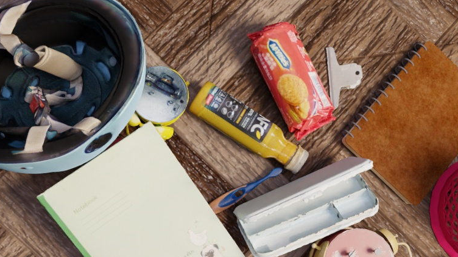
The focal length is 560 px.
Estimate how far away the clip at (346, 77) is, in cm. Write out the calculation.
Opposite edges: (331, 46), (336, 108)
Actual span across the view ≈ 9.8 cm
Span in pixels = √((336 - 331)² + (108 - 46)²) = 62 px
Depth = focal length × actual span / span in pixels = 560 × 9.8 / 62 = 88.5 cm
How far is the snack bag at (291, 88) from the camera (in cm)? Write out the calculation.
Opposite edges: (266, 26), (316, 129)
Actual span across the view ≈ 17.3 cm
Span in pixels = √((316 - 266)² + (129 - 26)²) = 114 px
Depth = focal length × actual span / span in pixels = 560 × 17.3 / 114 = 85.0 cm
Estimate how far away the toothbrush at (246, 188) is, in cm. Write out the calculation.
Opposite edges: (212, 210), (281, 167)
Actual span across the view ≈ 12.3 cm
Span in pixels = √((281 - 212)² + (210 - 167)²) = 81 px
Depth = focal length × actual span / span in pixels = 560 × 12.3 / 81 = 85.0 cm
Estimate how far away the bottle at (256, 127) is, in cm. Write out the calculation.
Opposite edges: (196, 94), (304, 163)
Actual span across the view ≈ 19.1 cm
Span in pixels = √((304 - 196)² + (163 - 94)²) = 128 px
Depth = focal length × actual span / span in pixels = 560 × 19.1 / 128 = 83.6 cm
